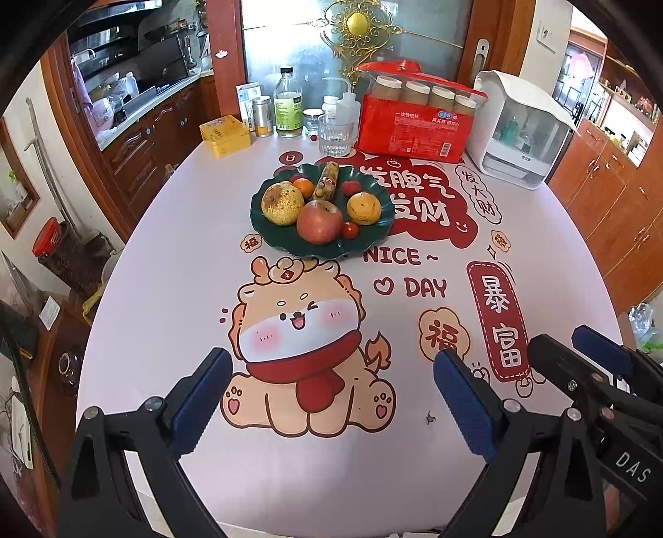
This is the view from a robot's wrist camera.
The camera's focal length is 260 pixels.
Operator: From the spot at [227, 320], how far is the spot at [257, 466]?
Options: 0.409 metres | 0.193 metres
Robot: 0.193 metres
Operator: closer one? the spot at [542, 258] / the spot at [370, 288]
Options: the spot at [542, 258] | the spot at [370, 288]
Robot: the spot at [370, 288]
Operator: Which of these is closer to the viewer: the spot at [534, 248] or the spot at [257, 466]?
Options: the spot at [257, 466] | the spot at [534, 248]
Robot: the spot at [257, 466]
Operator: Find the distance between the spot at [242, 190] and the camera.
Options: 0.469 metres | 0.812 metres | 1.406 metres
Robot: 0.469 metres
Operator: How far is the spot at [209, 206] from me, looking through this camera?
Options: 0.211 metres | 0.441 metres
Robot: 0.441 metres
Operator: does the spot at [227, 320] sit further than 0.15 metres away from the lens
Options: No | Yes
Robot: Yes
